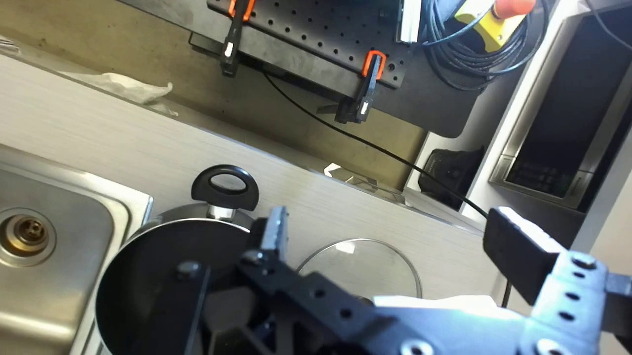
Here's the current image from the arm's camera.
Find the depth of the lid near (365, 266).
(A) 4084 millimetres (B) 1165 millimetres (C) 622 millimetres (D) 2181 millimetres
C
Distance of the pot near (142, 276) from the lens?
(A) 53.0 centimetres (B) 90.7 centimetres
A
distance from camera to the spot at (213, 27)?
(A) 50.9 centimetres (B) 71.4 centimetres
A
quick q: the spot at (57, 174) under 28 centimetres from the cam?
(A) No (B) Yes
A
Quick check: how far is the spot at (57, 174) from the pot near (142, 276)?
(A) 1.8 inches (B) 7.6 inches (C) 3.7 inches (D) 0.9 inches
B
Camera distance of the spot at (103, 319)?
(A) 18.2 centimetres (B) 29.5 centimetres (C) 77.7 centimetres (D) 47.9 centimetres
D
